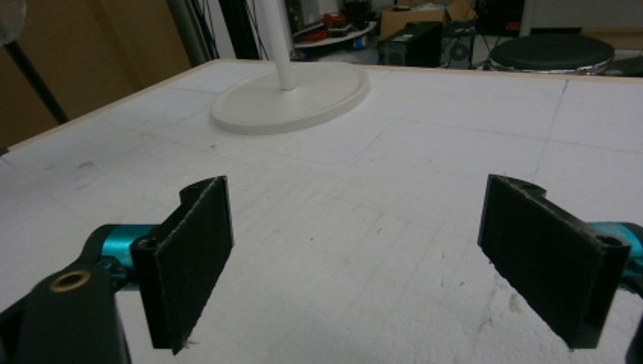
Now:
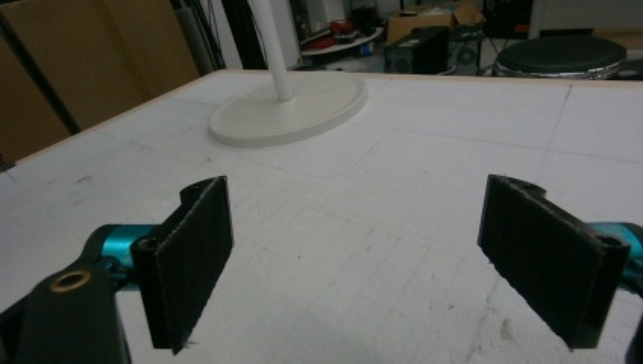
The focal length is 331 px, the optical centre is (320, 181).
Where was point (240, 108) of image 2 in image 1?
[242, 96]
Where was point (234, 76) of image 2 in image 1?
[233, 65]
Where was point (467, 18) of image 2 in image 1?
[460, 15]
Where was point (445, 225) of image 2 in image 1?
[452, 209]
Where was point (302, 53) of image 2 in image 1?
[295, 46]
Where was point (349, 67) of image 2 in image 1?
[342, 61]
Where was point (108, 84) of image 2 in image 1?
[97, 72]
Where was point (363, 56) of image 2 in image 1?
[356, 50]
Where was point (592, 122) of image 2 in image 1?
[588, 114]
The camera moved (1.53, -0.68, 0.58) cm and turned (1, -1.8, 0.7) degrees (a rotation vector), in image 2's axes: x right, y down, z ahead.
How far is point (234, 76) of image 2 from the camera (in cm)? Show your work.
Match in image 1: (233, 65)
Lens distortion: small
Corrected for the turn = (233, 65) rotated by (-1, 1.8, -0.7) degrees = (243, 73)
Disparity in x = 243 − 234 = 9 px, too small to triangulate
Estimated depth ≈ 63.1 cm
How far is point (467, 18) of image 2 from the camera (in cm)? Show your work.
Match in image 1: (460, 15)
Lens distortion: small
Corrected for the turn = (460, 15) rotated by (-1, 1.8, -0.7) degrees = (469, 18)
Disparity in x = 469 − 467 = 2 px, too small to triangulate
Estimated depth ≈ 225.8 cm
